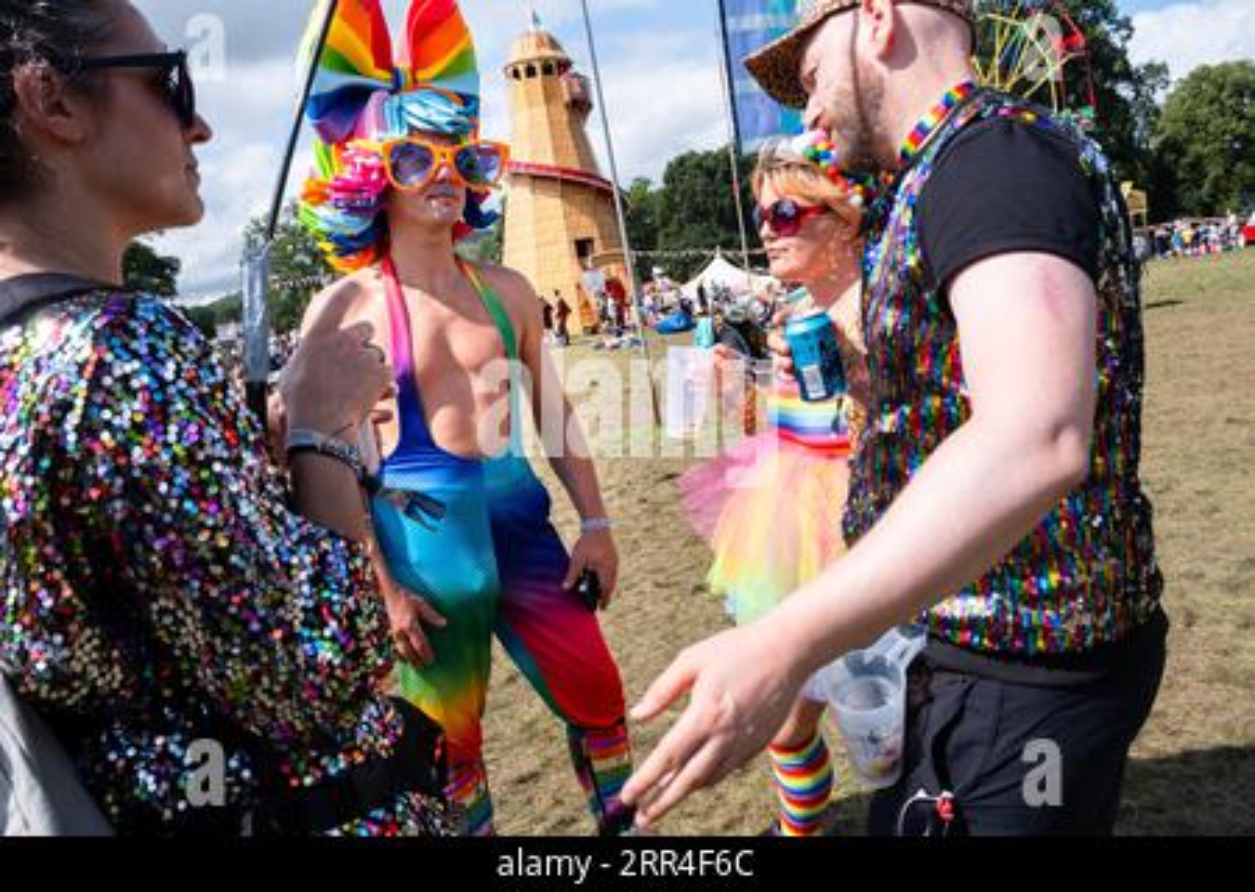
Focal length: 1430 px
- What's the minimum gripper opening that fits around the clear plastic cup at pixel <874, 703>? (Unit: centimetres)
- 8.1 cm
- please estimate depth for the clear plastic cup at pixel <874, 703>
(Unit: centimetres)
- 154.4 cm
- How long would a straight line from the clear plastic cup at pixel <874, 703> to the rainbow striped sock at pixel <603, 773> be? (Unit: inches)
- 24.9 in
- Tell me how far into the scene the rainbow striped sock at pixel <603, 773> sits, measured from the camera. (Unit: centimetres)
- 206.5 cm
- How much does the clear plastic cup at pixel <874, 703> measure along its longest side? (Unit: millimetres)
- 150 mm
